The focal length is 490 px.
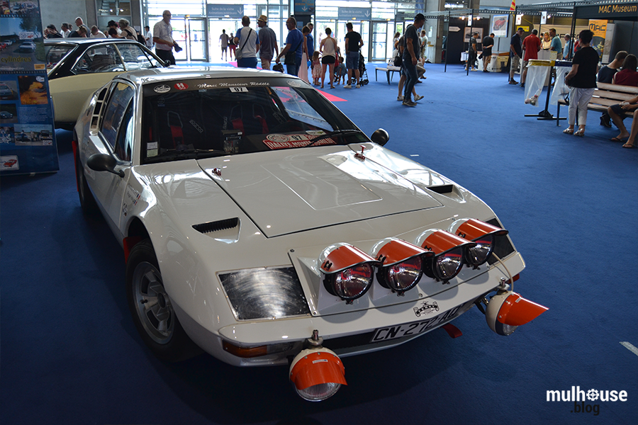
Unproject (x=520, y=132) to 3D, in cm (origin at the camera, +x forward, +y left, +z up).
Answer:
(815, -337, 134)

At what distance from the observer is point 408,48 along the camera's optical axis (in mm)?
9438

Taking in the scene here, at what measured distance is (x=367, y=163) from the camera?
2.79m

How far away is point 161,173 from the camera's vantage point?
2516 millimetres

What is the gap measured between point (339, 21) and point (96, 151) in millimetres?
24531

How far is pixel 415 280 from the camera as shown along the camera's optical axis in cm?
183

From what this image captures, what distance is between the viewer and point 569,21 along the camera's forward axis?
78.8 feet

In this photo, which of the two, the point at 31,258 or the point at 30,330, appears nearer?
the point at 30,330

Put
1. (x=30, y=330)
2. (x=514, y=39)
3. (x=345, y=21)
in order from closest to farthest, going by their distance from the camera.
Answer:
(x=30, y=330) < (x=514, y=39) < (x=345, y=21)

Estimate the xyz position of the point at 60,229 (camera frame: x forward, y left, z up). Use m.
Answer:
(3.91, 2.07, -0.13)

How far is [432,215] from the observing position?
2246 millimetres

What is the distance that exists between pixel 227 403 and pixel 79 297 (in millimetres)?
1367

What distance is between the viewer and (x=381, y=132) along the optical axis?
334 centimetres

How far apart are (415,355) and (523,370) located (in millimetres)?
510

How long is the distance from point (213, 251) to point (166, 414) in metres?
0.73

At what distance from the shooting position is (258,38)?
33.3 feet

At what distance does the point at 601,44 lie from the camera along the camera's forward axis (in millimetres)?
18953

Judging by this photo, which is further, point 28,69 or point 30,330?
point 28,69

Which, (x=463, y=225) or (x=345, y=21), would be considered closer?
(x=463, y=225)

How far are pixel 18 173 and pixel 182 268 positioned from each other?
453 cm

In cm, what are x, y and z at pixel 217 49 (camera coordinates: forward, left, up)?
(2553, 529, 851)

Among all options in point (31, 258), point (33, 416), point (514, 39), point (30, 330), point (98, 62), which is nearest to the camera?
point (33, 416)

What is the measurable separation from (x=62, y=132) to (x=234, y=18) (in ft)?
61.9
